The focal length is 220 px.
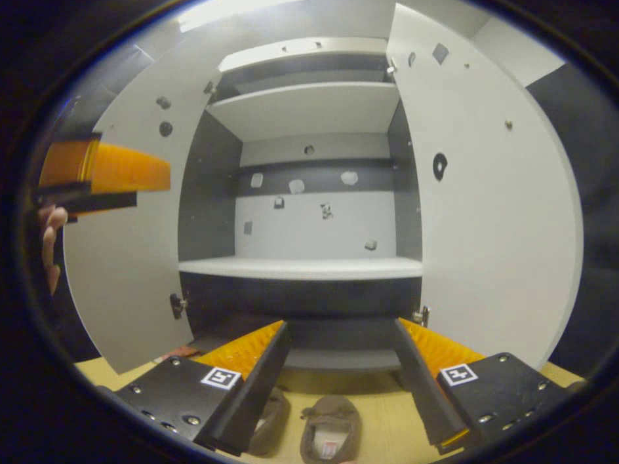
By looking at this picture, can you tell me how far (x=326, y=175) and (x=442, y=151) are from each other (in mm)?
429

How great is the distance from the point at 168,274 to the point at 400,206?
0.563 m

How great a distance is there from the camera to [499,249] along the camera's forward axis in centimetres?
12.1

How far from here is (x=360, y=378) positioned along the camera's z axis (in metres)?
0.369

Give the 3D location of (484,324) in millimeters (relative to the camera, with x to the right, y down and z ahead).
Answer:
(161, 100, 127)

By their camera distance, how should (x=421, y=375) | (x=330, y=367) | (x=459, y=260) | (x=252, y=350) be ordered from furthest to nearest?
1. (x=330, y=367)
2. (x=459, y=260)
3. (x=252, y=350)
4. (x=421, y=375)

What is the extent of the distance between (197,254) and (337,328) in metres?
0.407

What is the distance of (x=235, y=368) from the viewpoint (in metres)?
0.080

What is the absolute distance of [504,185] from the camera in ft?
0.358

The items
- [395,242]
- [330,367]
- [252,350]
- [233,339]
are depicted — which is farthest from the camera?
[395,242]

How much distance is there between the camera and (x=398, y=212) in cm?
51.9

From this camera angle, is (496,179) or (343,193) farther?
(343,193)

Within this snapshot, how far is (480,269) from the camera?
14.8 cm

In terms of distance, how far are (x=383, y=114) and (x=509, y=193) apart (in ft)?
1.637

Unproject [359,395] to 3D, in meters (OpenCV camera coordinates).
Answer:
(0.089, 0.395, 0.307)

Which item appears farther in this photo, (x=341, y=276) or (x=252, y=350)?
(x=341, y=276)

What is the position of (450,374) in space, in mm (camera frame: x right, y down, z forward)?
(54, 67, 52)

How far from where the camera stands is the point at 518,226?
98 mm

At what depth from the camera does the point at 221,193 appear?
574mm

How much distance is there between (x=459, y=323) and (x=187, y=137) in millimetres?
625

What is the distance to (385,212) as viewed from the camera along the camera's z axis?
0.574m

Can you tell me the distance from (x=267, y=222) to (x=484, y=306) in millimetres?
594

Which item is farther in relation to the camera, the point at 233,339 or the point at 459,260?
the point at 233,339
